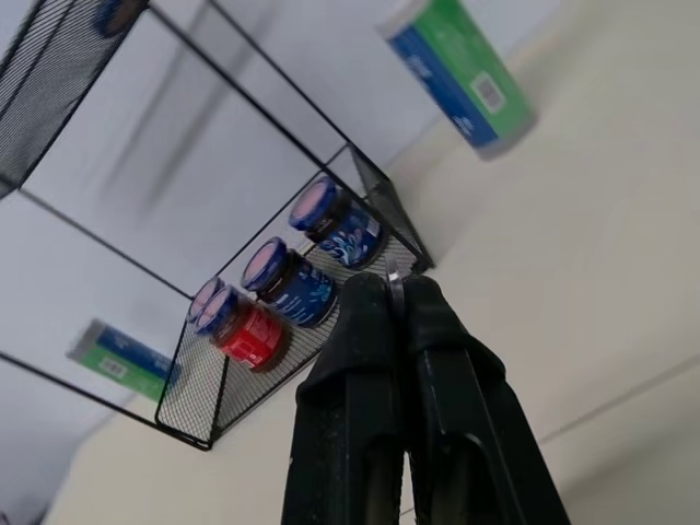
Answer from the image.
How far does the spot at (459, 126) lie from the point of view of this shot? Around 35.3 cm.
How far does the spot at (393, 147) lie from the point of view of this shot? Around 50.4 cm.
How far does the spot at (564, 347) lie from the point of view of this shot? Around 21.8 cm.
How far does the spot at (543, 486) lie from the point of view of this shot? Around 5.3 cm.
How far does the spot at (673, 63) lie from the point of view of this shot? Around 28.2 cm.
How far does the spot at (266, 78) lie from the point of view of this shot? Around 45.3 cm.
